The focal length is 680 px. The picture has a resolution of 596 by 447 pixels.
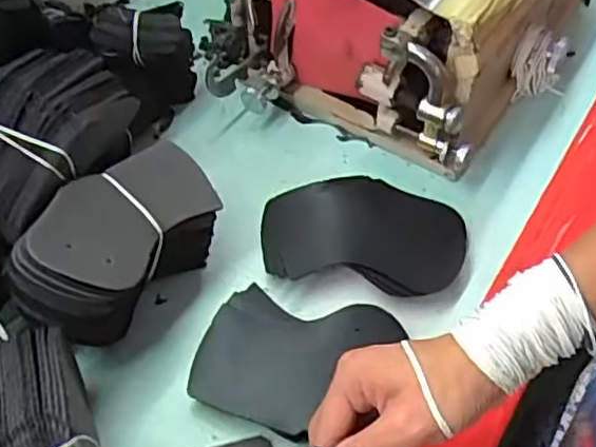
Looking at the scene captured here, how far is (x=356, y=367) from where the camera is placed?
1.257ft

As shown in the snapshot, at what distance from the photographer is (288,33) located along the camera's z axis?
0.62 m

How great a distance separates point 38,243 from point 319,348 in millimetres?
197

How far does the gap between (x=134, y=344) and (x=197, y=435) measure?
86mm

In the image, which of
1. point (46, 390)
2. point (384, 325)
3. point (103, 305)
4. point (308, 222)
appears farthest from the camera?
point (308, 222)

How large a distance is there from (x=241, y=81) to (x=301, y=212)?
17.4cm

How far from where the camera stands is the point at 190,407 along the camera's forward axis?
1.539 feet

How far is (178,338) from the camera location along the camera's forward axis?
0.50m

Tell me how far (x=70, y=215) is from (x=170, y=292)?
0.363ft

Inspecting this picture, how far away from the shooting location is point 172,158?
1.695 feet

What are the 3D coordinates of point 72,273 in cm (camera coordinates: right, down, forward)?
(-13.6, 3.0, 41.6)

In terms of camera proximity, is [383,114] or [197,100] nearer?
[383,114]

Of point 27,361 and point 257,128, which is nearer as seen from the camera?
point 27,361

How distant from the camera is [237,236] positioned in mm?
558

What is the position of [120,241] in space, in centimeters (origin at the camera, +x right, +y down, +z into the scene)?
(-11.7, 1.2, 45.1)

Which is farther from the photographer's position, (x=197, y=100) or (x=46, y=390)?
(x=197, y=100)

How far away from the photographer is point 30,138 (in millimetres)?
466

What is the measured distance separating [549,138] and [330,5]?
0.23 metres

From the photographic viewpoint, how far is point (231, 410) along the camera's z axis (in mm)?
450

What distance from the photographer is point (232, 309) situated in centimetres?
49.2

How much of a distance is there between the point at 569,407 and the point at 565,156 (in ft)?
0.72

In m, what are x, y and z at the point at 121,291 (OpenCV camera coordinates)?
(-0.110, 0.042, 0.427)

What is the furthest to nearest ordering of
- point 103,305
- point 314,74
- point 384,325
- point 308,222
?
1. point 314,74
2. point 308,222
3. point 384,325
4. point 103,305
